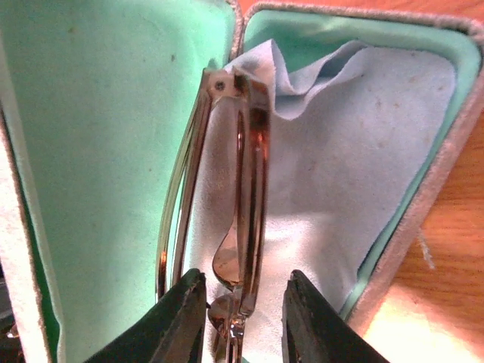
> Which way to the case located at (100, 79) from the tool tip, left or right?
Left.
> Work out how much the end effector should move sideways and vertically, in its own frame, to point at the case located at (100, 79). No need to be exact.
Left by 0.04m; up by 0.06m.
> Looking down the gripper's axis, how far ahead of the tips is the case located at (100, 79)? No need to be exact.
Around 0.01m.
